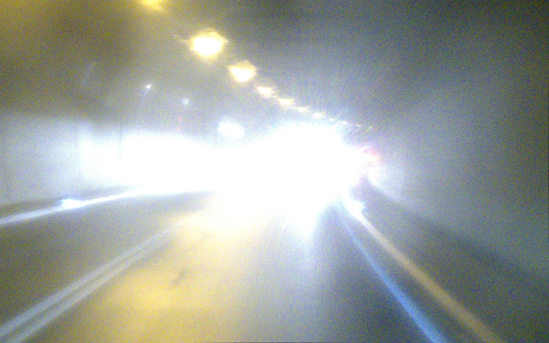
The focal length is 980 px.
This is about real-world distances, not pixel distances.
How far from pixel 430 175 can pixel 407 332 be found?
13.4 meters

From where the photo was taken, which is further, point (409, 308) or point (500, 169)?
point (500, 169)

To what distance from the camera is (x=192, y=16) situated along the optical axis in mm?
24335

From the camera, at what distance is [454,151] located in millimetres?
18364

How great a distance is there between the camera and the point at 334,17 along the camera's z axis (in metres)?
25.3

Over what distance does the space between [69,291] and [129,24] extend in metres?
16.9

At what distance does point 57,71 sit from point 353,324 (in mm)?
21437

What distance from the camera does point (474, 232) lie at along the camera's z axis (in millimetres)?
14653

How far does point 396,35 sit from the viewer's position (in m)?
24.4

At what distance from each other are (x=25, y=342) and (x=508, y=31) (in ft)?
26.4

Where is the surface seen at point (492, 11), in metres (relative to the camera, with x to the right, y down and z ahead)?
(3.09, -2.19, 13.79)

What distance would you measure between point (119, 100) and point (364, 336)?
100ft

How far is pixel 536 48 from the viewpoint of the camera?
11.7m

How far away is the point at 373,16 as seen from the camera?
24.9 meters

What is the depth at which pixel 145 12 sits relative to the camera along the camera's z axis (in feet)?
80.1

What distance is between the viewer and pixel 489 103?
14.9 m

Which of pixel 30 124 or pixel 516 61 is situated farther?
pixel 30 124

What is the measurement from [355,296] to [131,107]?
30104 millimetres

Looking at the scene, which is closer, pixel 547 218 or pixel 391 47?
pixel 547 218

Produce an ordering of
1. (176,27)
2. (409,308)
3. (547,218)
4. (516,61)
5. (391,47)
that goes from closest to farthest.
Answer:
1. (409,308)
2. (547,218)
3. (516,61)
4. (176,27)
5. (391,47)

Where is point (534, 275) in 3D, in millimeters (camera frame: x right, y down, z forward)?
(2917, 1191, 10900)

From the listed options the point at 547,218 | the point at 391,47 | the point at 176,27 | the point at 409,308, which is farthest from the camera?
the point at 391,47

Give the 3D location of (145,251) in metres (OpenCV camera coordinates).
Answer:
(-1.97, 1.29, 15.20)
